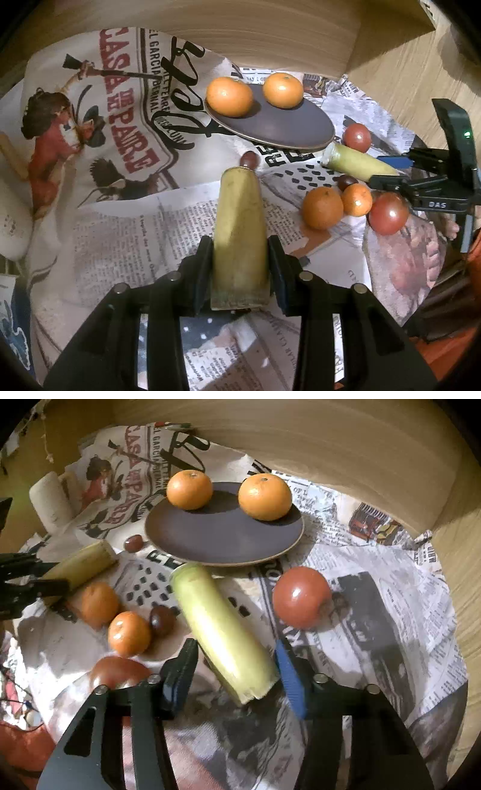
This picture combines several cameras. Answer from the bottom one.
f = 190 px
<question>closest to cam between the tomato at (301, 597) and the plate at (222, 540)?</question>
<answer>tomato</answer>
<question>closest to cam between point (377, 607) and the green stalk at (219, 628)?</question>
<answer>green stalk at (219, 628)</answer>
<question>closest to cam between point (196, 602) and point (353, 591)?</question>
<answer>point (196, 602)</answer>
<question>closest to cam between point (182, 489) and point (250, 681)?</question>
<answer>point (250, 681)</answer>
<question>closest to cam between point (333, 628) and point (199, 519)?</question>
<answer>point (333, 628)</answer>
<question>Not the pixel distance, the real one: how far is the tomato at (301, 597) from the green stalk at (219, 628), in cm? Roughly is fine.</question>
<answer>6</answer>
